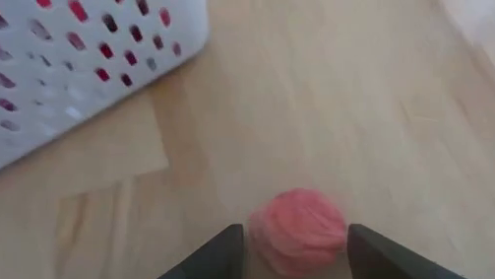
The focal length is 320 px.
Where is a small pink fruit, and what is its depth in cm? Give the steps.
Location: (296, 232)
Edge pixels: (264, 260), (334, 206)
Span in pixels = sqrt((334 - 264)^2 + (260 - 206)^2) = 88 px
Real span: about 3.1 cm
Depth = focal length * real span / span in pixels = 320 * 3.1 / 88 = 11.3 cm
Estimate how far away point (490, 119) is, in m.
0.131
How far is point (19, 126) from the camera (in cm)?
10.8
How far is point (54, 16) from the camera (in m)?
0.084
